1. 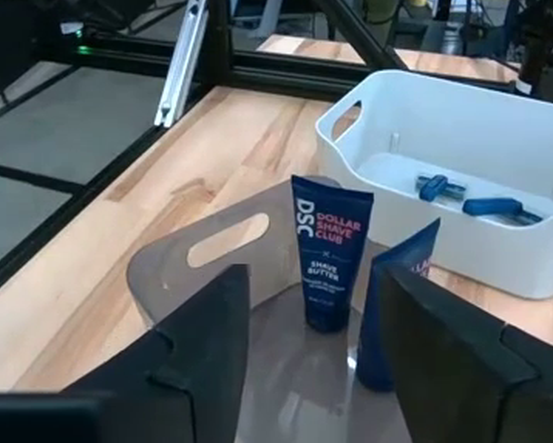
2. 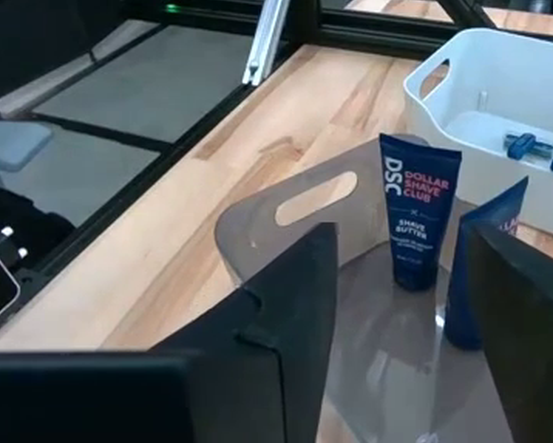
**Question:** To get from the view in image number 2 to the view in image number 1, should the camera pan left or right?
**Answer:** Right

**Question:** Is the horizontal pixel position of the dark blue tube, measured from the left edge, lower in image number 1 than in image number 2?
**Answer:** Yes

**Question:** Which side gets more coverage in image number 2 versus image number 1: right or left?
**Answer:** Left

